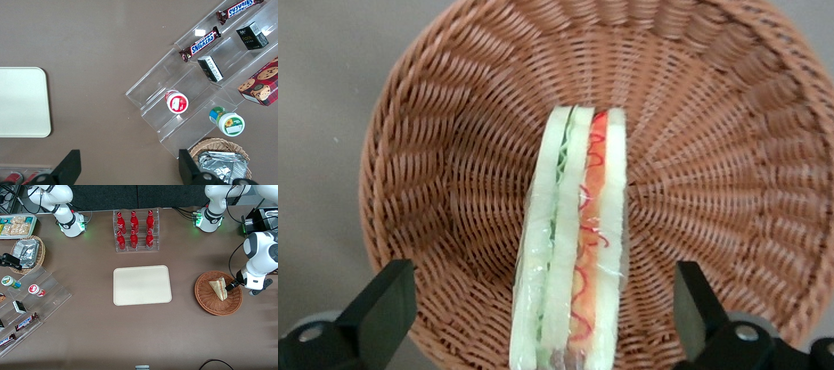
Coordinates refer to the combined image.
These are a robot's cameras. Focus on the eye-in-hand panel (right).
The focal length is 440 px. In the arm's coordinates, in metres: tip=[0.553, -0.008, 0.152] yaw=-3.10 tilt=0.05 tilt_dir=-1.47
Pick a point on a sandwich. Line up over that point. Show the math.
Sandwich: pixel (571, 239)
Spot straight below the gripper: (556, 211)
Error right in the image ≈ 0.007 m
Error up in the image ≈ -0.012 m
Image right, in the arm's axes = (cos(yaw), sin(yaw)) = (cos(-3.10), sin(-3.10)) = (-0.999, -0.042)
Image up, in the arm's axes = (-sin(yaw), cos(yaw)) = (0.042, -0.999)
Move = error right × image right + error up × image up = 0.007 × (-0.999, -0.042) + (-0.012) × (0.042, -0.999) = (-0.007, 0.012) m
New position = tip + move = (0.553, -0.008) + (-0.007, 0.012) = (0.546, 0.004) m
Length of the move = √((-0.007)² + 0.012²) = 0.014 m
Lined up already (within 0.02 m)? 0.014 < 0.02, so yes
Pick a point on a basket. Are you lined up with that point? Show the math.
Basket: pixel (727, 122)
Spot straight below the gripper: (556, 211)
Error right in the image ≈ 0.110 m
Error up in the image ≈ 0.038 m
Image right, in the arm's axes = (cos(yaw), sin(yaw)) = (cos(-3.10), sin(-3.10)) = (-0.999, -0.042)
Image up, in the arm's axes = (-sin(yaw), cos(yaw)) = (0.042, -0.999)
Move = error right × image right + error up × image up = 0.110 × (-0.999, -0.042) + 0.038 × (0.042, -0.999) = (-0.108, -0.043) m
New position = tip + move = (0.553, -0.008) + (-0.108, -0.043) = (0.445, -0.051) m
Length of the move = √((-0.108)² + (-0.043)²) = 0.116 m
Lined up (within 0.02 m)? 0.116 ≥ 0.02, so no
